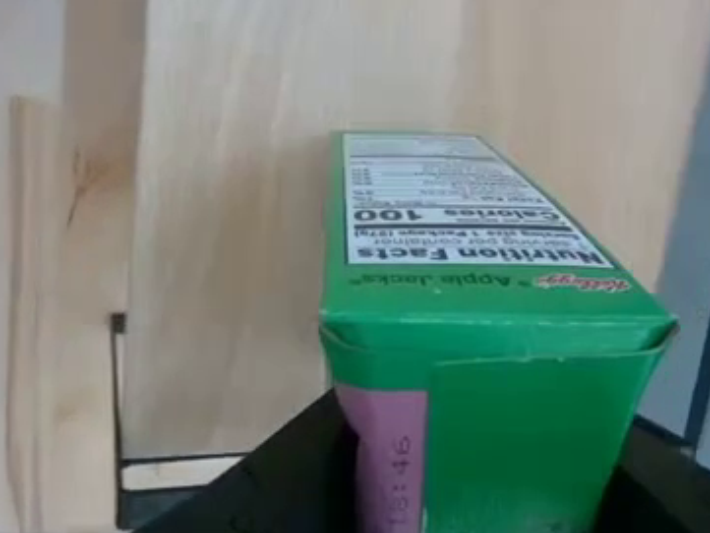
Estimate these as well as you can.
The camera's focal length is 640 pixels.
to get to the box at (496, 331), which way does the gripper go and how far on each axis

About 1mm to the right, 30mm up and 34mm back.

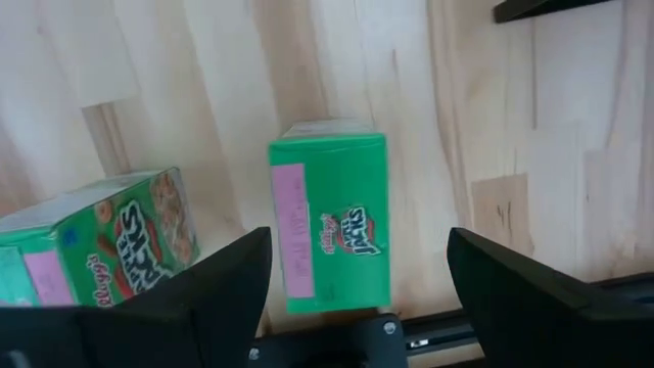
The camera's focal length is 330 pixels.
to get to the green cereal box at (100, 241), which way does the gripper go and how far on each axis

About 115mm to the left, 20mm down and 34mm forward.

